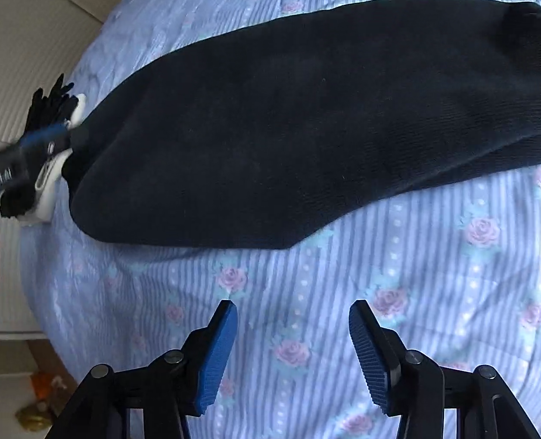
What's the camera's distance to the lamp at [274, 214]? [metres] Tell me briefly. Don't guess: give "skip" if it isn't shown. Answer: skip
Locate the pants and estimate the distance from the camera (metres). Don't guess: give "skip" if it isn't shown. Answer: [331, 119], 0.131 m
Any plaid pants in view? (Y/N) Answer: N
